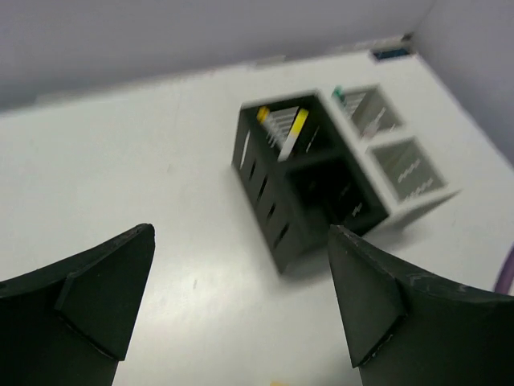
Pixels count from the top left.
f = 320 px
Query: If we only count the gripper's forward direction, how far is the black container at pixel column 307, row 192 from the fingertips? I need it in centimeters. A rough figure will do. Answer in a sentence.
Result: Depth-wise, along the approach, the black container at pixel column 307, row 192 lies in front of the fingers by 19 cm.
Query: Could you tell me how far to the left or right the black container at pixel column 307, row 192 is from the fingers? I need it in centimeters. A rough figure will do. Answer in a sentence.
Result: The left/right gap between the gripper fingers and the black container at pixel column 307, row 192 measures 8 cm to the right.
